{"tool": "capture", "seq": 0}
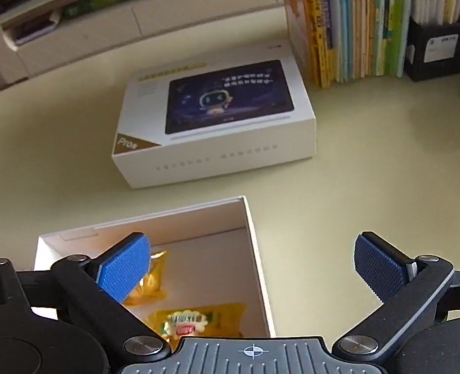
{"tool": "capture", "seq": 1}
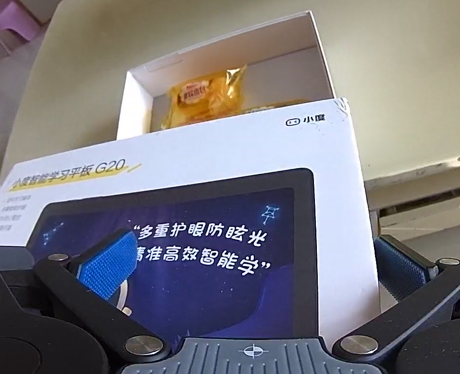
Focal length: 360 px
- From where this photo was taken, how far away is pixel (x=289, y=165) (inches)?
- 5.5 in, roughly.
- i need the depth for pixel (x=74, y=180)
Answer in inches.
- It's about 7.1 in away.
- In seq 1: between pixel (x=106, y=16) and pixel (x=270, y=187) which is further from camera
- Pixel (x=106, y=16) is more distant.
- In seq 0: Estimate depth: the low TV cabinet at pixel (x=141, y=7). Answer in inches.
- Somewhere near 48.3 in.
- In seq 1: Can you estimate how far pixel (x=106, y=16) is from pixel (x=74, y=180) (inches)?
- ~24.8 in
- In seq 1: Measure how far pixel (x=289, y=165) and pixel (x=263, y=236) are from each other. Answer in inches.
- Somewhere around 1.2 in.
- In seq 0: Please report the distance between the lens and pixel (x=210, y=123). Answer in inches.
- 16.8 in or so.
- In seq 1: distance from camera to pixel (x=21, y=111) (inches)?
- About 26.2 in.
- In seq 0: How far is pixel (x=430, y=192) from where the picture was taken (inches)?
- Roughly 15.4 in.
